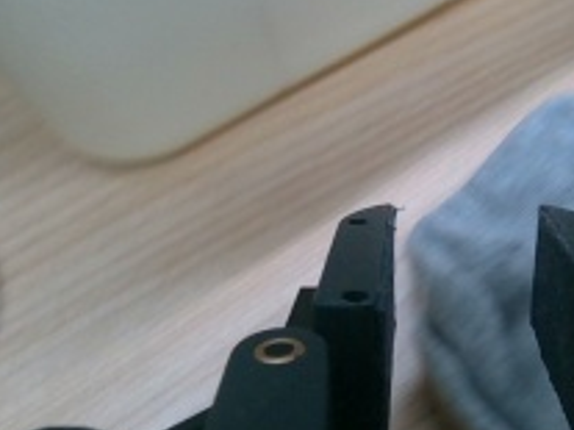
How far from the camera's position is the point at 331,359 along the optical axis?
0.249 ft

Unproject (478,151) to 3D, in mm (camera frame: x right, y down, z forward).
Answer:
(48, -16, 146)

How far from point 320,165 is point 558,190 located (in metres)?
0.061

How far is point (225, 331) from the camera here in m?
0.136

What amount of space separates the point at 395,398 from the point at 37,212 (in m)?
0.105

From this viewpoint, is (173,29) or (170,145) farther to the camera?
(170,145)

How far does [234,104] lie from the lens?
16.2 centimetres

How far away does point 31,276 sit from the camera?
0.516 feet

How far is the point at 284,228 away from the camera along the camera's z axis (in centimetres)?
14.7

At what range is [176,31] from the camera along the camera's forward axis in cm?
13.9

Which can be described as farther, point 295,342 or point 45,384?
point 45,384

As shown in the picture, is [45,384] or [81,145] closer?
[45,384]

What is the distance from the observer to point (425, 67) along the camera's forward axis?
0.167 m

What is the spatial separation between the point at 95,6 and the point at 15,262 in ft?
0.223

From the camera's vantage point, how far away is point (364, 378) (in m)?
0.076

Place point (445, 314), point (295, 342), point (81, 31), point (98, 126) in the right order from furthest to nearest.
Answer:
point (98, 126), point (81, 31), point (445, 314), point (295, 342)

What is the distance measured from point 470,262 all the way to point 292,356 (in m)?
0.054

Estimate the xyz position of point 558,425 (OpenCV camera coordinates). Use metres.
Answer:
(0.042, 0.033, 0.087)

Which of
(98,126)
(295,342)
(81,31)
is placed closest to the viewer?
(295,342)

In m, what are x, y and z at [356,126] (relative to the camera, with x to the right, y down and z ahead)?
(0.019, -0.024, 0.160)

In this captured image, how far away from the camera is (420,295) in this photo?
11.4 cm

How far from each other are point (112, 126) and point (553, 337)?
113 millimetres
